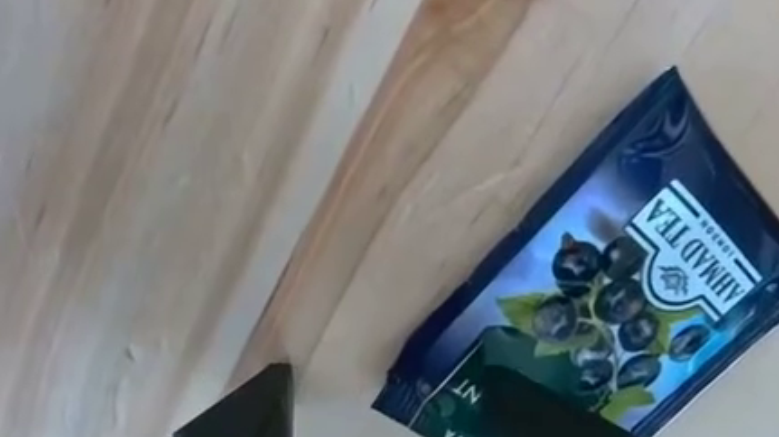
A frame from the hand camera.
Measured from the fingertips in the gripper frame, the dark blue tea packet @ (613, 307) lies 3.7 centimeters to the right, 1.8 centimeters up and 0.1 centimeters back.
